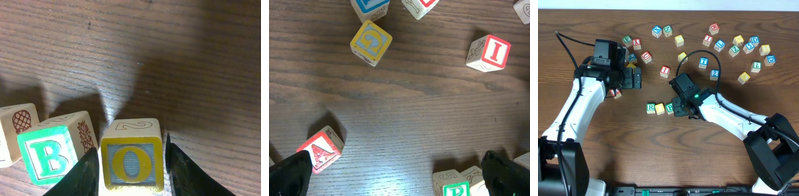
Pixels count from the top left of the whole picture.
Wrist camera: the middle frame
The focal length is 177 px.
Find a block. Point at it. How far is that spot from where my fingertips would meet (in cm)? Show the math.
Where the fingertips would meet: pixel (393, 160), depth ≈ 9.5 cm
Block: pixel (320, 150), depth ≈ 16.1 cm
Ahead = object depth - fingertip depth = 16.1 - 9.5 = 6.6 cm
Right of the fingertips ≈ -6.7 cm
Down from the fingertips ≈ 1.4 cm
Total distance = sqrt(ahead^2 + right^2 + down^2) = sqrt(6.6^2 + (-6.7)^2 + 1.4^2) = 9.5 cm
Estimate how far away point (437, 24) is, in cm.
20.9
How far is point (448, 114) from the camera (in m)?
0.214
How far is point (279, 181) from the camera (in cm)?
7.3
